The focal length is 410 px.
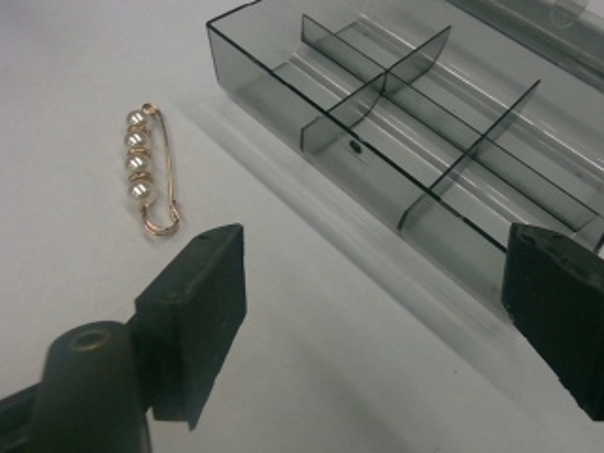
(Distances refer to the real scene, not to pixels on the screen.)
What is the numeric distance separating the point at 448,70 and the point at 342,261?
0.147 metres

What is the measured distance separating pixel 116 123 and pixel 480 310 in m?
0.195

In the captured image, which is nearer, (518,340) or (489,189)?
(518,340)

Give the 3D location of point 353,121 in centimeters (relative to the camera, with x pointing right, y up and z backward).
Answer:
(2.8, 5.5, -21.6)

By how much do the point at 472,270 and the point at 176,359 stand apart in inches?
5.01

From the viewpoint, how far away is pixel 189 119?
217 millimetres

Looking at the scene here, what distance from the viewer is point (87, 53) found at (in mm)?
238

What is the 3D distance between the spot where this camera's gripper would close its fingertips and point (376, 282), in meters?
0.067

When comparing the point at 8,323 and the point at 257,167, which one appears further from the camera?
the point at 257,167

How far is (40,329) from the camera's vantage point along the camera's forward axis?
16.2 centimetres

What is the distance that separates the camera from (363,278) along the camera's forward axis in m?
0.175

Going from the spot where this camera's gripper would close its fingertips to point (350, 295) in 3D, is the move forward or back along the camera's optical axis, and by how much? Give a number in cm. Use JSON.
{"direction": "forward", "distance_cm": 6.0}

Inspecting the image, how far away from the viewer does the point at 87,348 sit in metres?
0.066

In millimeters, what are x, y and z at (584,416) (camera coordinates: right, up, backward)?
(109, -74, -149)

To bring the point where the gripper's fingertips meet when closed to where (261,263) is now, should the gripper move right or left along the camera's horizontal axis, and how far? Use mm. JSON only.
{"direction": "left", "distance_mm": 35}

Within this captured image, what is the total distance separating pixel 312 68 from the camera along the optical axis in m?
0.237

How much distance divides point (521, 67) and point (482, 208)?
9.1 centimetres

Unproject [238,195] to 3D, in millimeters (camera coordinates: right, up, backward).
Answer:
(-29, 14, -194)

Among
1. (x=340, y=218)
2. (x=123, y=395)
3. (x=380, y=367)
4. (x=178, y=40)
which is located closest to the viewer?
(x=123, y=395)

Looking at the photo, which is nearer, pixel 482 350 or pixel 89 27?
pixel 482 350

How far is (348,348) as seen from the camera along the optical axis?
16.0 cm

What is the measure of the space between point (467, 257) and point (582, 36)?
22.6cm

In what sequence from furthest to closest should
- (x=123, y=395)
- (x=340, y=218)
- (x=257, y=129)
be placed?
(x=257, y=129)
(x=340, y=218)
(x=123, y=395)

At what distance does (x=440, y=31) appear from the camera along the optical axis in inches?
9.66

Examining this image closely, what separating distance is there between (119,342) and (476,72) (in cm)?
24.8

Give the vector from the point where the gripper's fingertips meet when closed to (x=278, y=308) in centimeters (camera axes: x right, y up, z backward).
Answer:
(-2.8, -2.7, -5.6)

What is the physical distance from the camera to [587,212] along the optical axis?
0.594 feet
